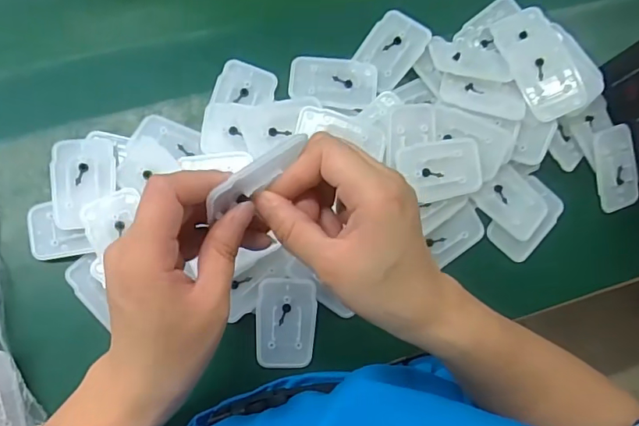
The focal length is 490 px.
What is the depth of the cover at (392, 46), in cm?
40.1
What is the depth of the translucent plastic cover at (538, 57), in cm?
40.1
